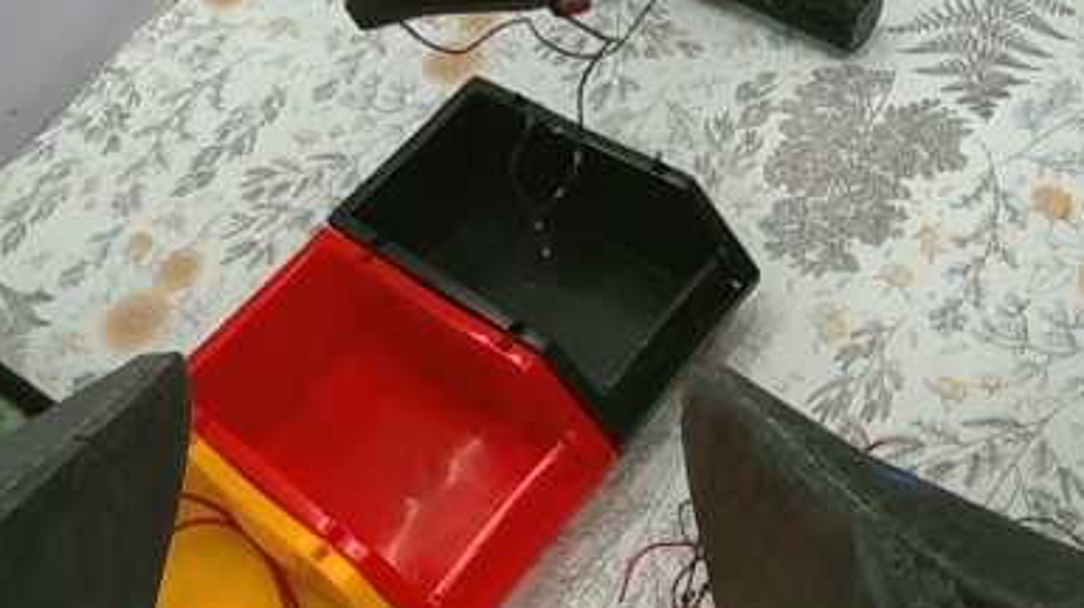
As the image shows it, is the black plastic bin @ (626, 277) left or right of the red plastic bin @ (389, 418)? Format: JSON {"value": "right"}
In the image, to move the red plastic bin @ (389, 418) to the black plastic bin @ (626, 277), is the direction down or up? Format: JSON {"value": "up"}
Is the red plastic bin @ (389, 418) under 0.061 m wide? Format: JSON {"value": false}
